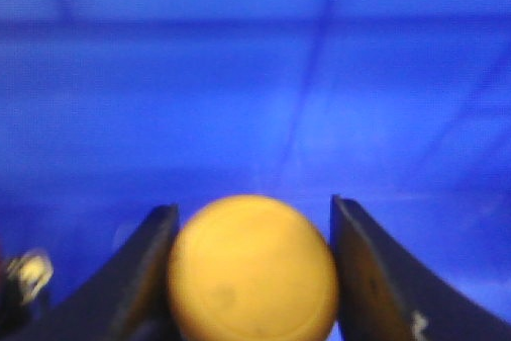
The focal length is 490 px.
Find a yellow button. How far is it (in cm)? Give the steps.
Pixel: (253, 281)
Endpoints: (168, 276), (335, 276)
Apparent span = 335 − 168 = 167 px
Real span ≈ 3.3 cm
Depth = focal length × real span ÷ apparent span = 490 × 3.3 ÷ 167 = 9.7 cm
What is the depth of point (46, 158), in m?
0.184
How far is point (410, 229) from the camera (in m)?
0.239
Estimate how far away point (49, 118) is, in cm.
16.4
